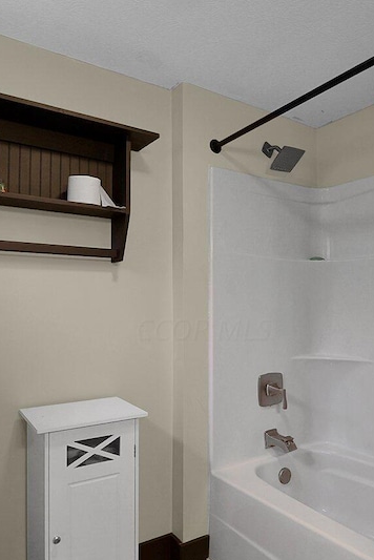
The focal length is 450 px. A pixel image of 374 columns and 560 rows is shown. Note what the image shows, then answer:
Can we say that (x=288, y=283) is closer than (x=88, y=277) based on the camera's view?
No

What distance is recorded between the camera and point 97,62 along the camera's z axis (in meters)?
2.18

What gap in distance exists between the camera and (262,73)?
2.24 m

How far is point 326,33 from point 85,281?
1.44m

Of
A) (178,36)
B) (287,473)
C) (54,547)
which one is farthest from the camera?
(287,473)

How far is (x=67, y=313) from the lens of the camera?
6.61 ft

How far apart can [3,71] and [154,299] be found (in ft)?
3.77

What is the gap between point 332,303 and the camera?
107 inches

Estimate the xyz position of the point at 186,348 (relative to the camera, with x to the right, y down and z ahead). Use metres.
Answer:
(0.00, 0.35, 2.25)

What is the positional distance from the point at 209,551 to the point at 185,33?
2.41 meters

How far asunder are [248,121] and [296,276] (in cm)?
92

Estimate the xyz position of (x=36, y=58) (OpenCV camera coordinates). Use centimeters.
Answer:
(-64, -93, 205)

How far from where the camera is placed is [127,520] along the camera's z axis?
174 cm

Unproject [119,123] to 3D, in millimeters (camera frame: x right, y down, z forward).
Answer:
(-295, -678, 2083)

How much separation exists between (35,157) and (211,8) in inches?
35.8

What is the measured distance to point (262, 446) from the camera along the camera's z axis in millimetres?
2430

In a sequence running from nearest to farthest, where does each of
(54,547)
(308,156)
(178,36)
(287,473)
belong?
(54,547)
(178,36)
(287,473)
(308,156)

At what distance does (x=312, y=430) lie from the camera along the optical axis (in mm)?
2693

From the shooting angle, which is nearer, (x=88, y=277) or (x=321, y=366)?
(x=88, y=277)

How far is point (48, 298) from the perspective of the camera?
1.98 metres

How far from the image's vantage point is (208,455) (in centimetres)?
225

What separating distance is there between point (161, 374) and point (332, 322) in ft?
3.77

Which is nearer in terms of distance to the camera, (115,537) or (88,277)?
(115,537)
